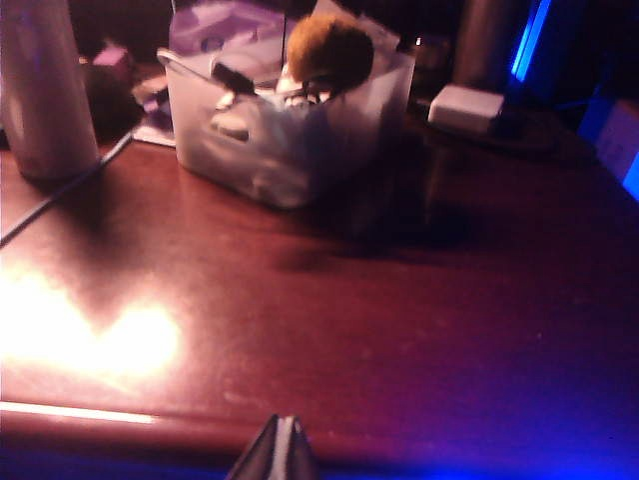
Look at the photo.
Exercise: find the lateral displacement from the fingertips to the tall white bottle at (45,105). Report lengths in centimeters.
left by 21.2

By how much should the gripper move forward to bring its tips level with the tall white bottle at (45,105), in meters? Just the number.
0.292

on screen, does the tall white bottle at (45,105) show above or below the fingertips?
above

